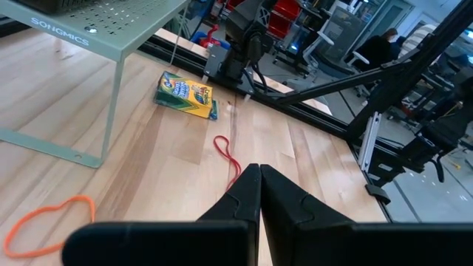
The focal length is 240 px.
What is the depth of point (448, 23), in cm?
47.2
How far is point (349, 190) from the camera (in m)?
0.48
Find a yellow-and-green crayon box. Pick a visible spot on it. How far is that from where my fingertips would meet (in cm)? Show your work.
Where the fingertips would meet: at (260, 177), depth ≈ 11.0 cm
Yellow-and-green crayon box: at (182, 94), depth ≈ 42.3 cm
Forward = object depth - fingertip depth = 42.3 - 11.0 = 31.3 cm
Right of the fingertips ≈ -10.8 cm
Down from the fingertips ≈ -9.0 cm
Straight-line distance = √(forward² + right² + down²) = √(31.3² + (-10.8)² + (-9.0)²) = 34.3 cm
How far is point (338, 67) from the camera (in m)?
2.95
